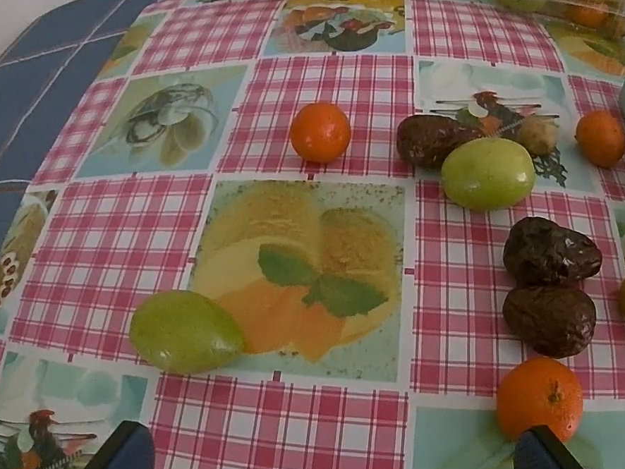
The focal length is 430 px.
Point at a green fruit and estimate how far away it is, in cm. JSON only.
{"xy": [180, 331], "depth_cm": 18.0}
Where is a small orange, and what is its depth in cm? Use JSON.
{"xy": [321, 128], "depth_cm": 22.9}
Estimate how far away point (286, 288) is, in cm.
22.0
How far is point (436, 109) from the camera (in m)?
0.268
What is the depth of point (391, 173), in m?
0.246
